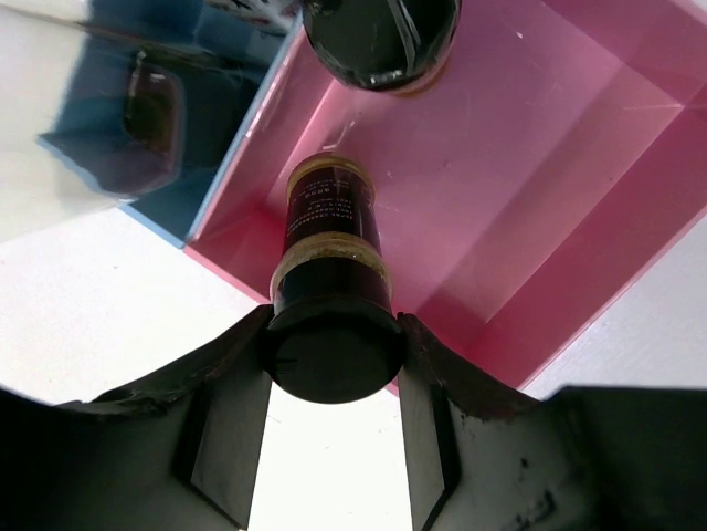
Query: need distance the point at (477, 396) to the point at (525, 196)
Give it in cm. Tell me briefly.
Result: About 16.7 centimetres.
Query: Work out how far the point at (525, 196) is from the camera's viewpoint. Give it in cm. Tell me briefly.
Result: 21.8 centimetres.
Query: How far from the camera would you say the point at (206, 392) is? Give it in cm. Answer in a sentence.
Result: The point at (206, 392) sits about 7.7 centimetres away.
Query: Which has the larger distance to the camera, the point at (477, 396) or the point at (405, 488)? Answer in a sentence.
Result: The point at (405, 488) is the more distant one.
